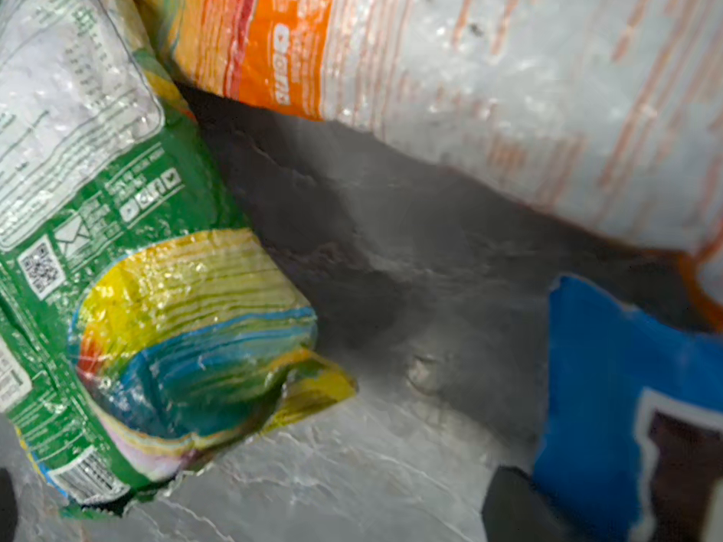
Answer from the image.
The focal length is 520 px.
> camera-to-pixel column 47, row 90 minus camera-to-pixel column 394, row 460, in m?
about -0.031 metres
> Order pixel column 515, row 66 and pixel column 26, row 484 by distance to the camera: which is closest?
pixel column 515, row 66
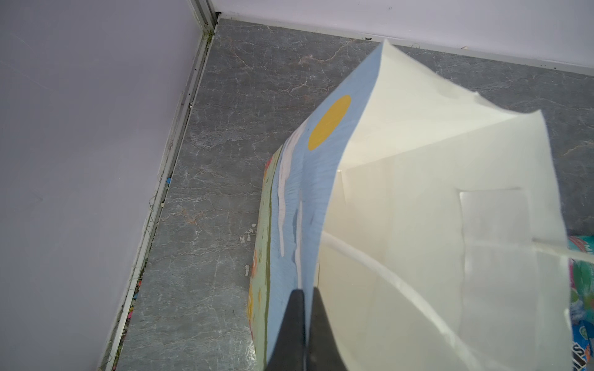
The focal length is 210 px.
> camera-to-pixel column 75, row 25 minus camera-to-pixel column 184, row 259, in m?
about -0.094 metres
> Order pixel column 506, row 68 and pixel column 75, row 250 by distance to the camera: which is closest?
pixel column 75, row 250
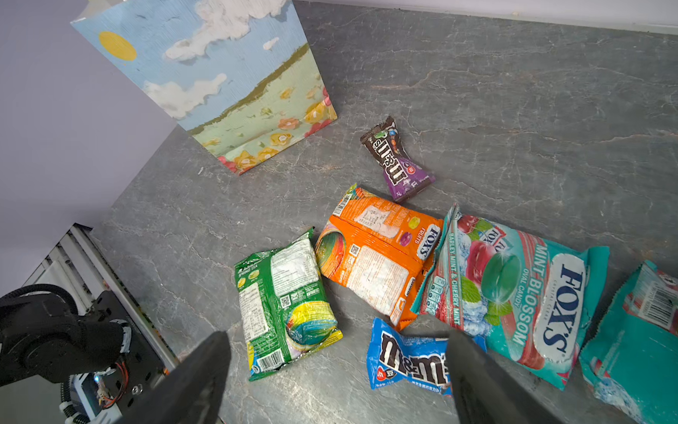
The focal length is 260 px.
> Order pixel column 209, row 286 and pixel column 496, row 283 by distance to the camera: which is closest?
pixel column 496, row 283
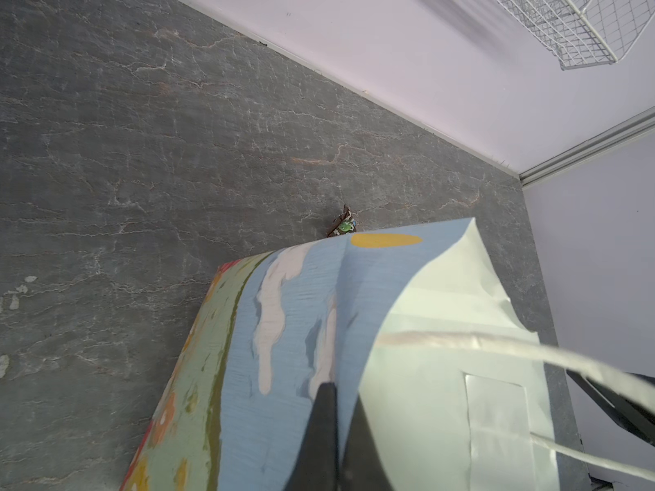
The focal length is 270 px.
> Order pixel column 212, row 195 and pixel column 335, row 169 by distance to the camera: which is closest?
pixel column 212, row 195
